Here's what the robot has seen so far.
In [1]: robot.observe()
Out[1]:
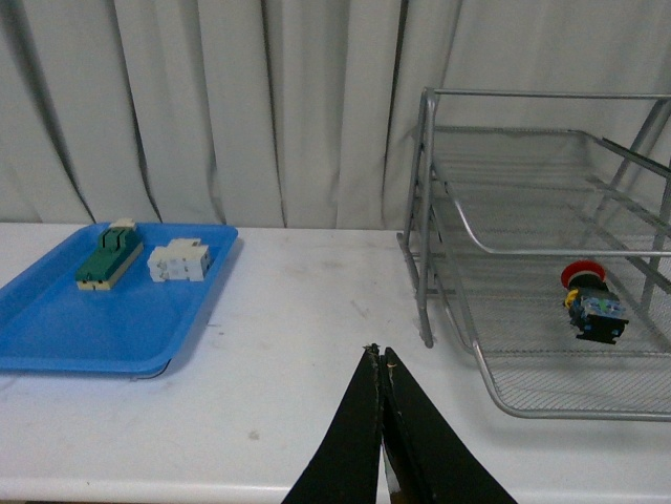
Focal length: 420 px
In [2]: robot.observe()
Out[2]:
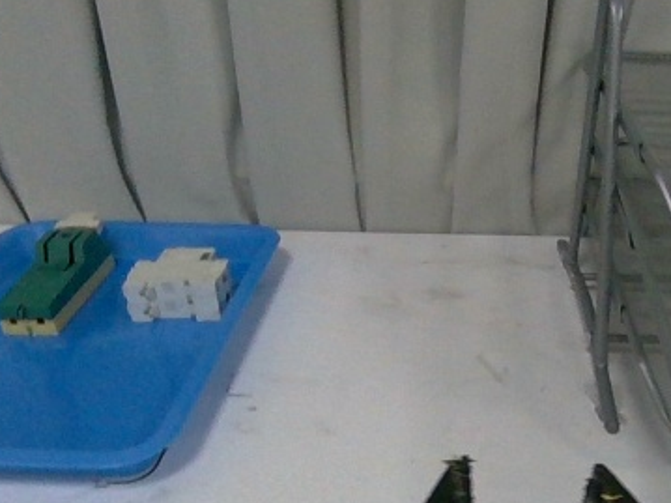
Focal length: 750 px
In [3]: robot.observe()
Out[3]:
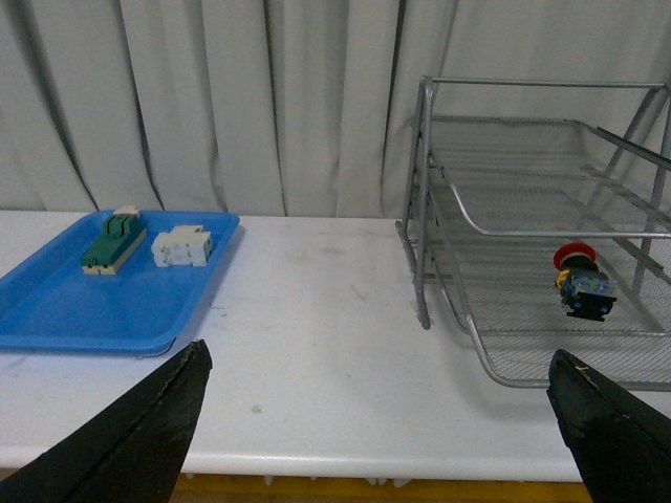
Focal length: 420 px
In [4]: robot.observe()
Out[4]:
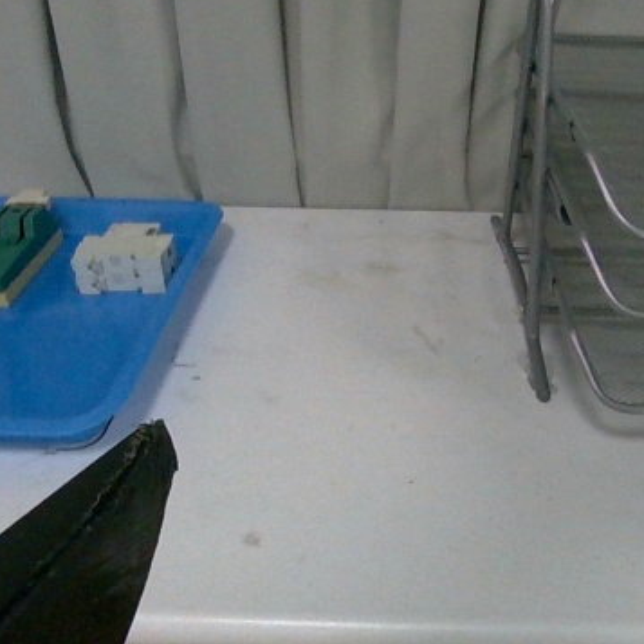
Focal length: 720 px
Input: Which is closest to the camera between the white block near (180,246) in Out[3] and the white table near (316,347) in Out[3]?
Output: The white table
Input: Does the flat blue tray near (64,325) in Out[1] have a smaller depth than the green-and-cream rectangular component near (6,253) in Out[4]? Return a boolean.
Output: True
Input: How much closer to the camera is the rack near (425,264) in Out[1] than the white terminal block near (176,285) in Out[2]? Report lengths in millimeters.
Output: 95 millimetres
